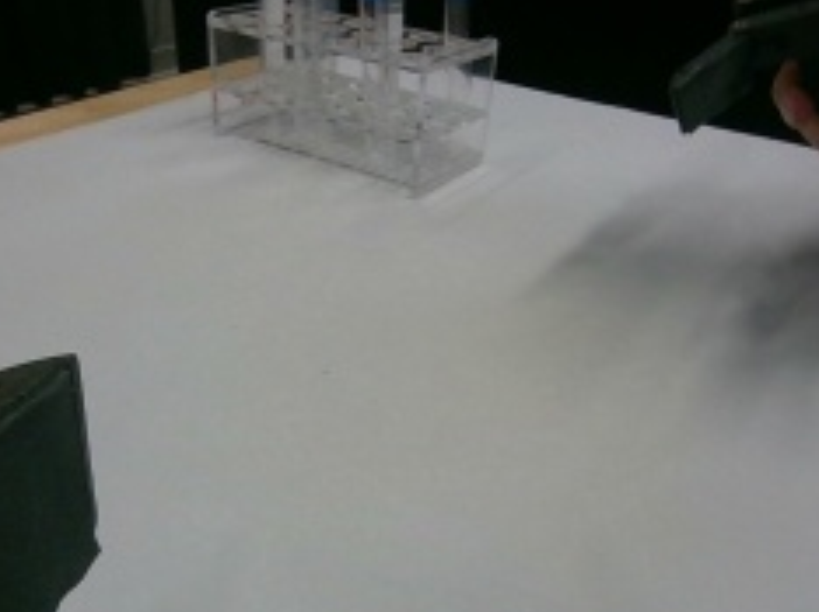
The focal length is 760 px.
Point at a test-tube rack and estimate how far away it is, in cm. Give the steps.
Location: (323, 110)
Opposite edges: (215, 77), (484, 122)
Size in pixels = sqrt((484 - 215)^2 + (122 - 77)^2) = 273 px
Physical size: about 17.4 cm
Distance = focal length * physical size / size in pixels = 760 * 17.4 / 273 = 48.4 cm
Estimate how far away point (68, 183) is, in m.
0.411
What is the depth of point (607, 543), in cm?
22.3
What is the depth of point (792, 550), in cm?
22.5
